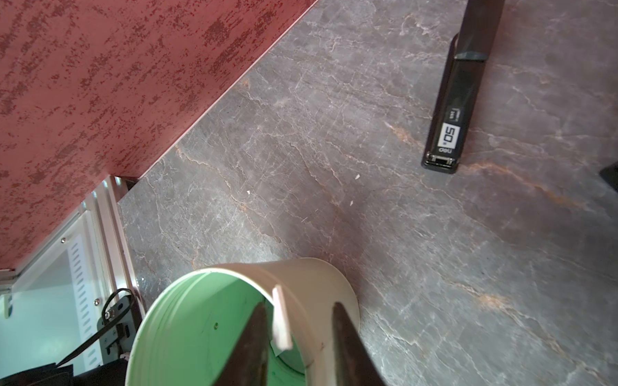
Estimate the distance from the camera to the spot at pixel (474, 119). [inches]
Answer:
9.4 inches
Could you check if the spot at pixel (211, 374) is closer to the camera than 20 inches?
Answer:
Yes
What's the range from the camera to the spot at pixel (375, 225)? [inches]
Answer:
9.8 inches
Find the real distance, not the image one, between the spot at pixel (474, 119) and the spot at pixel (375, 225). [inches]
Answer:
5.5 inches
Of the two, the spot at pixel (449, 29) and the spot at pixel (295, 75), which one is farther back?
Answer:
The spot at pixel (295, 75)
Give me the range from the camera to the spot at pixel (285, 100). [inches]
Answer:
12.5 inches
